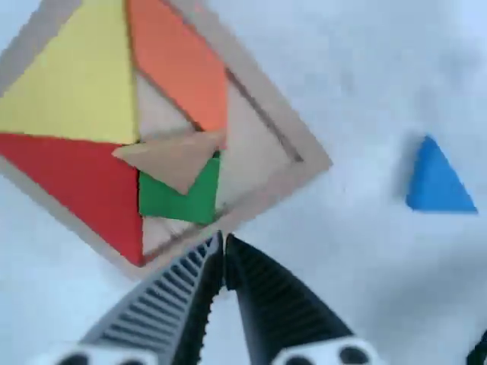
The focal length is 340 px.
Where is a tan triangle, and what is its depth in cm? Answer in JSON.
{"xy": [170, 158], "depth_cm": 14.9}
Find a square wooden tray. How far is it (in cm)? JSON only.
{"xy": [293, 163], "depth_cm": 15.5}
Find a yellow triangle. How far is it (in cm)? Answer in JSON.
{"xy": [76, 84], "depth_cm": 13.6}
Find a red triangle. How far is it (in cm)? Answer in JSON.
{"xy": [73, 179], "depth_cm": 15.5}
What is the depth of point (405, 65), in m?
0.140
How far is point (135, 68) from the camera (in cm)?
13.5
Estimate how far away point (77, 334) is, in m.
0.214
